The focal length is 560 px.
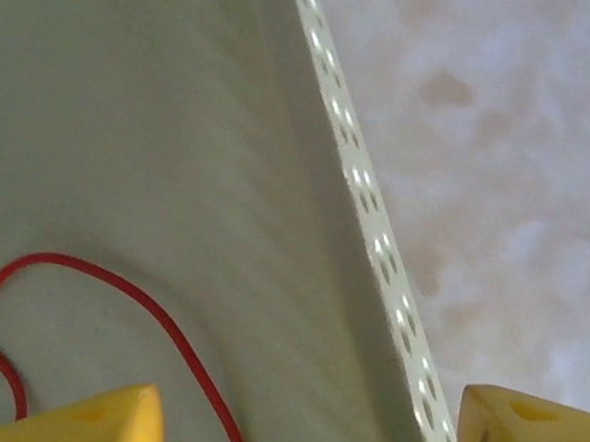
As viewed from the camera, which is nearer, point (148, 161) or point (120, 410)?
point (120, 410)

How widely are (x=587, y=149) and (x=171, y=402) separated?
13.7 cm

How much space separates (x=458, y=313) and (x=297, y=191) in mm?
55

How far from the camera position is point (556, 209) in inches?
5.58

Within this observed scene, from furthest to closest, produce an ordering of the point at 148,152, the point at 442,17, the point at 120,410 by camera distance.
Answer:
the point at 148,152 > the point at 442,17 > the point at 120,410

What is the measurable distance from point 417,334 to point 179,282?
70 mm

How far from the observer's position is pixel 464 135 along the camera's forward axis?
0.147m

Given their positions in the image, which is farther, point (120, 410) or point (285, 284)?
point (285, 284)

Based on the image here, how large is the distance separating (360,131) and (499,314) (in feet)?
0.202

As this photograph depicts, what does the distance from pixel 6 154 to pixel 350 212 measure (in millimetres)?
113

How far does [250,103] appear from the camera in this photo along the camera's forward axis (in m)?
0.159

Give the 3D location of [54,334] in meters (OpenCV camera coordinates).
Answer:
(-0.076, 0.036, 0.180)

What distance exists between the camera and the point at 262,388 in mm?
164

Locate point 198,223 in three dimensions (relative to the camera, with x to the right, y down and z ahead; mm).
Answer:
(-28, 1, 165)

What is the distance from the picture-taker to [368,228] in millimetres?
155

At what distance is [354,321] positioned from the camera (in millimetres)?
155

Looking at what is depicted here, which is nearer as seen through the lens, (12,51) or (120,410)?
(120,410)

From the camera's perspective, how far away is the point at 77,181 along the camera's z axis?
6.86 inches

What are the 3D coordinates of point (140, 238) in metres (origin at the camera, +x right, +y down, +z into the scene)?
(-0.047, 0.005, 0.170)

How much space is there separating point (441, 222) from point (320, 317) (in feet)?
0.139

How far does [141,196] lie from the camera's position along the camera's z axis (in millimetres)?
169

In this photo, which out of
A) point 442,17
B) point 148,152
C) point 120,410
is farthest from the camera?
point 148,152

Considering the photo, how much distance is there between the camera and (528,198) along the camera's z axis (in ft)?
0.471
